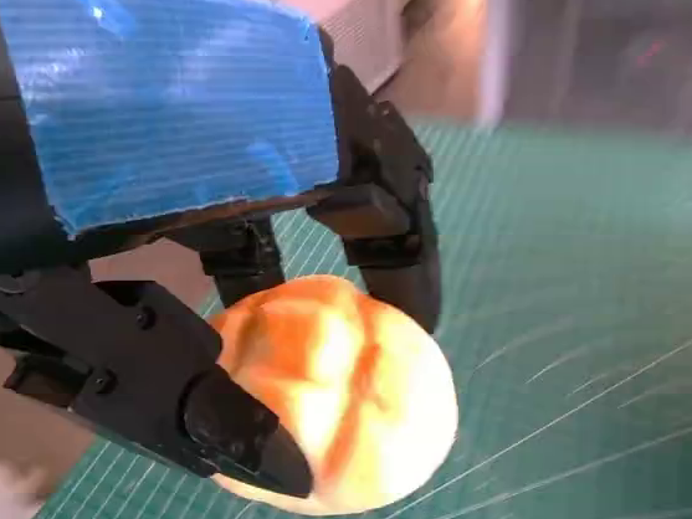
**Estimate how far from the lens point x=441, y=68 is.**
Approximately 174.5 centimetres

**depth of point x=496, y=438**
Approximately 21.7 centimetres

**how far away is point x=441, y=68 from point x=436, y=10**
Approximately 48.6 centimetres

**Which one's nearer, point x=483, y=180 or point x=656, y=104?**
Point x=483, y=180

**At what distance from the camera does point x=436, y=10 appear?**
Approximately 206.4 centimetres

